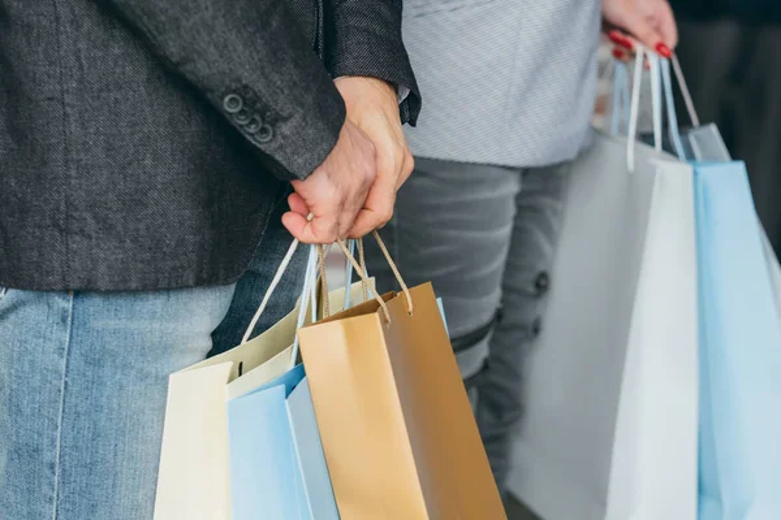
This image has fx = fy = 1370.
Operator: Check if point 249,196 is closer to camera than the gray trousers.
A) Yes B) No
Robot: A
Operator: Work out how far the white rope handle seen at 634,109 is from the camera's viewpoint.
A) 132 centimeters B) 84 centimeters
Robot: A
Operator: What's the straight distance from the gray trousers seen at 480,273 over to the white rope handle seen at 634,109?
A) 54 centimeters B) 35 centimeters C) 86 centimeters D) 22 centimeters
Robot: D
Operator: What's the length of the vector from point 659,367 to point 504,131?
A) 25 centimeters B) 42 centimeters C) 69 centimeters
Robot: A
